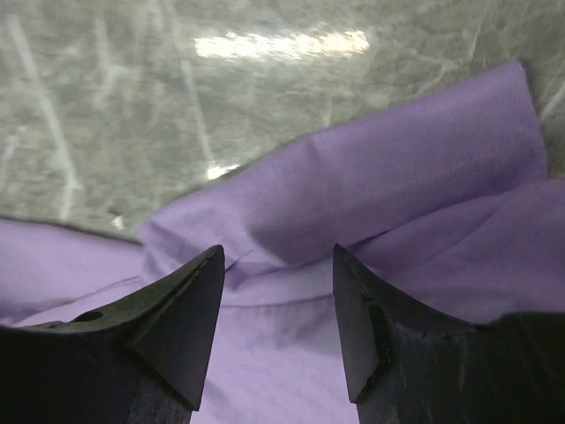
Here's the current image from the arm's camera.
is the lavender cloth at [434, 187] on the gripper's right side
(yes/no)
Yes.
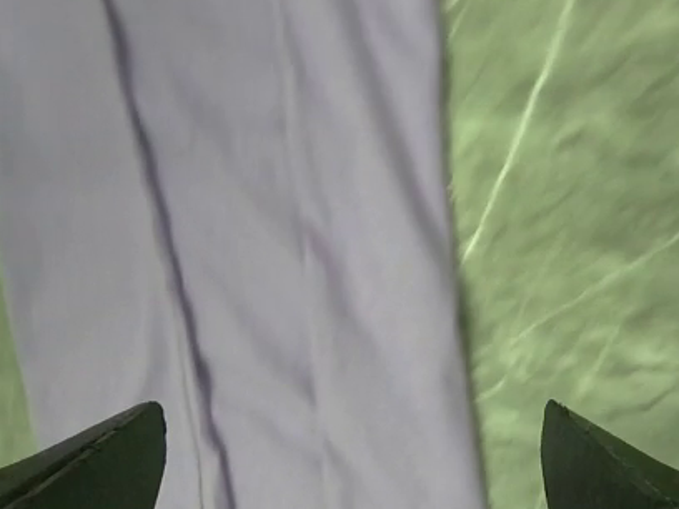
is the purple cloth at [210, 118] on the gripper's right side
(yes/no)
No.
